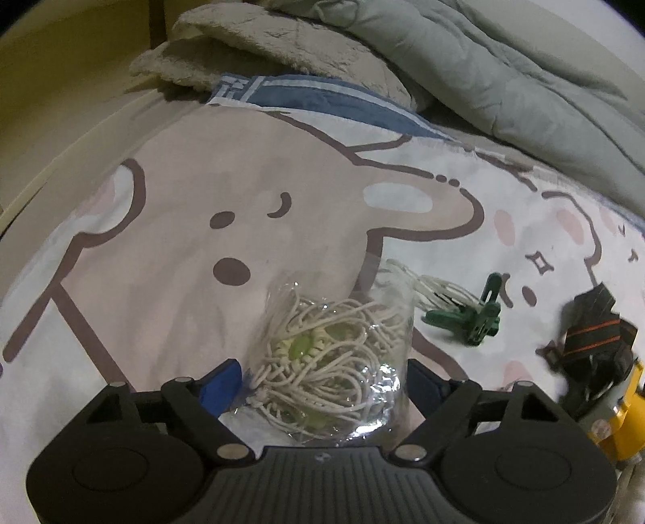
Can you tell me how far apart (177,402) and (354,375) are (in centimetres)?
8.3

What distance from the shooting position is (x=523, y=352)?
7.12 inches

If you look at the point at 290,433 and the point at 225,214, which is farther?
the point at 225,214

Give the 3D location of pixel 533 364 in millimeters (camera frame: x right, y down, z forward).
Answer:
(153, 51, 174)

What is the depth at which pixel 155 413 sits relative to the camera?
8.0cm

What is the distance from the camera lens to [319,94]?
0.336 metres

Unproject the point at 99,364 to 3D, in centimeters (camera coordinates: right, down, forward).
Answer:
(-12.5, 3.9, 13.2)

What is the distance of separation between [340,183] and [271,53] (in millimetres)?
259

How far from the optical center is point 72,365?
0.411 ft

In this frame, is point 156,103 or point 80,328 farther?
point 156,103

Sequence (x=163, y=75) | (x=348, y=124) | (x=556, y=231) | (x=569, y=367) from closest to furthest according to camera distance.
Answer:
(x=569, y=367), (x=556, y=231), (x=348, y=124), (x=163, y=75)

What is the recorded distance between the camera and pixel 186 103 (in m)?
0.393

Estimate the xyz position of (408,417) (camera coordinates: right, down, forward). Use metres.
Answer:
(0.046, 0.065, 0.147)

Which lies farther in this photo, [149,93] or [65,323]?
[149,93]

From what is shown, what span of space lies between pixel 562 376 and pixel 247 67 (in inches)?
21.24

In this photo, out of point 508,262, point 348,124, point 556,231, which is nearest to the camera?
point 508,262

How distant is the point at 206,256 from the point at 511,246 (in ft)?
0.865

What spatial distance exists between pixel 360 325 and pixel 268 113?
29.9cm

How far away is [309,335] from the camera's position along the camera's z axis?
15.2 centimetres

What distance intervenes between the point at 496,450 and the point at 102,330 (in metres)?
0.193

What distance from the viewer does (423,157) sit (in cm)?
30.2

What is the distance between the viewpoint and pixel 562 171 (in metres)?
0.408

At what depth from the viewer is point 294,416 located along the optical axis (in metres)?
0.136
